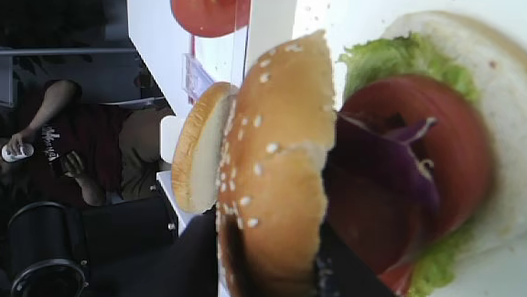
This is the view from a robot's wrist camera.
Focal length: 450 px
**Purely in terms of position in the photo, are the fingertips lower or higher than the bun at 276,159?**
lower

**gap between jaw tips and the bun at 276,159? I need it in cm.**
3.9 cm

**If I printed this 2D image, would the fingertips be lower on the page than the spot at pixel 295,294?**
no

